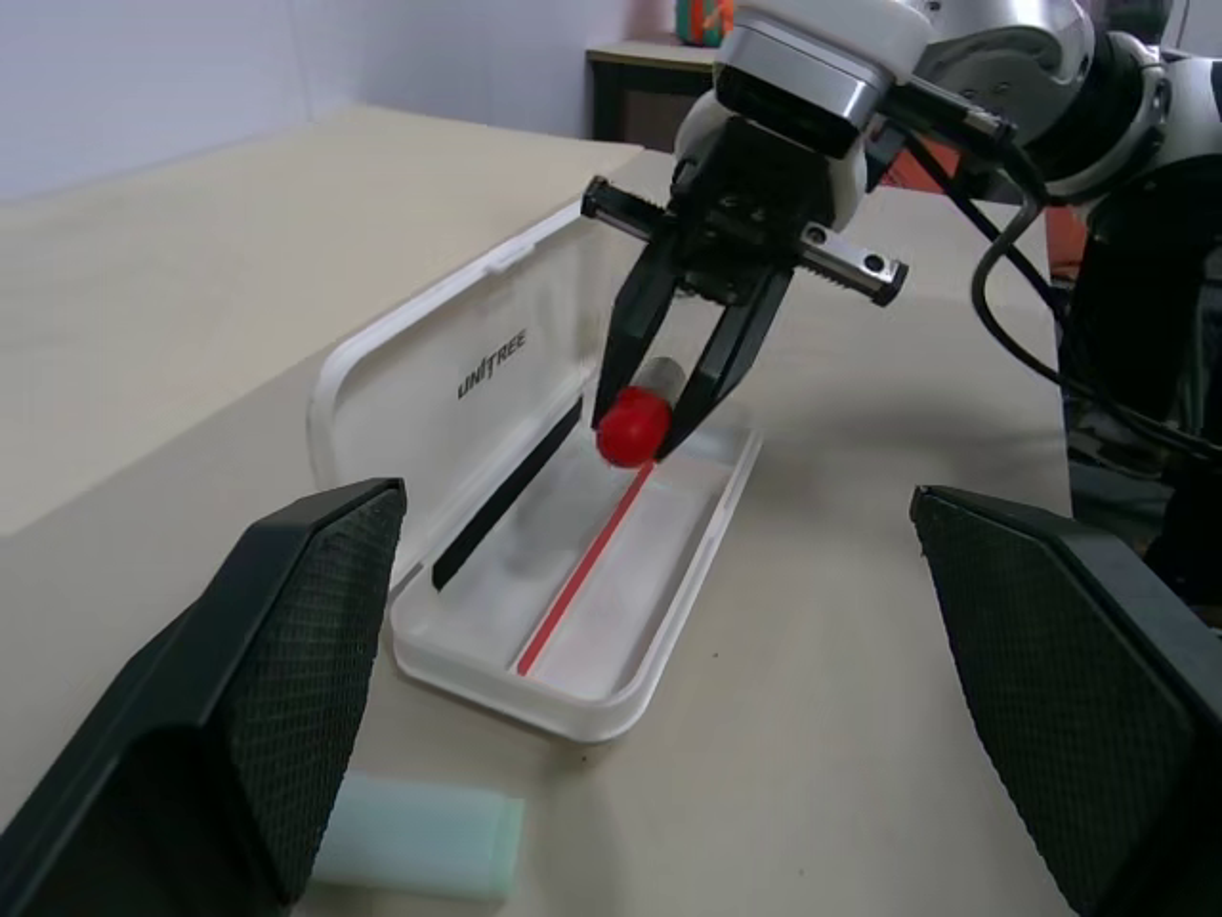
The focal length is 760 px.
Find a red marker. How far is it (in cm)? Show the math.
Position in the image: (634, 428)
Edge pixels: (618, 397), (668, 428)
Apparent size = √((668 - 618)² + (428 - 397)²) = 59 px
Actual size ≈ 1.9 cm
Depth = focal length × actual size / apparent size = 760 × 1.9 / 59 = 24.5 cm
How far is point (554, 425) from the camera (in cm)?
33.7
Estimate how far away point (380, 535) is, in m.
0.094
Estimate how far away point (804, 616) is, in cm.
26.2
